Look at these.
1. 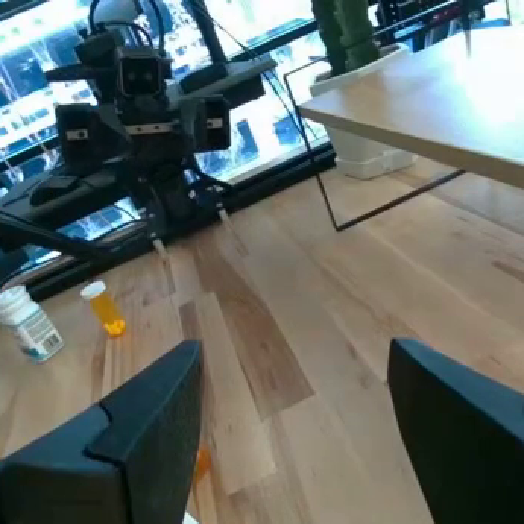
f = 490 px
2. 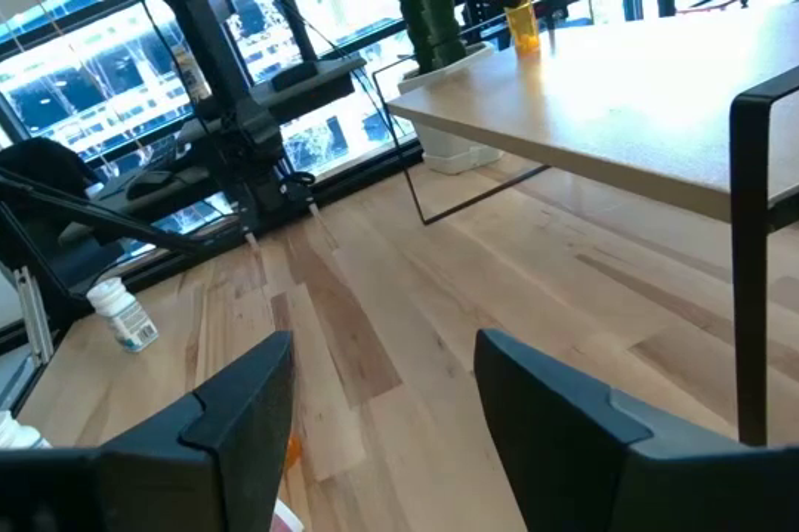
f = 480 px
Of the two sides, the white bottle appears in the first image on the left.
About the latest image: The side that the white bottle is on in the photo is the left.
